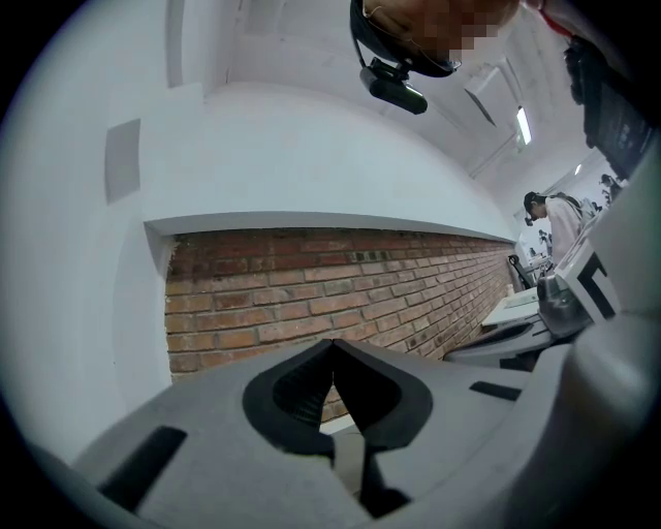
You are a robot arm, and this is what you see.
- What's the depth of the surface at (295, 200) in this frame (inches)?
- Roughly 18.3in from the viewpoint.
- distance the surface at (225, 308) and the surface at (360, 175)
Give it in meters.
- It's about 0.737m.
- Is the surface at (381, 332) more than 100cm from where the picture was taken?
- nope
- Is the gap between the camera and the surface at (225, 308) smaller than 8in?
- nope
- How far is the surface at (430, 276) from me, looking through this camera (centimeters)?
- It's about 78.2cm away.
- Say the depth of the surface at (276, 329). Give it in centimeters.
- It's roughly 45.0cm from the lens.
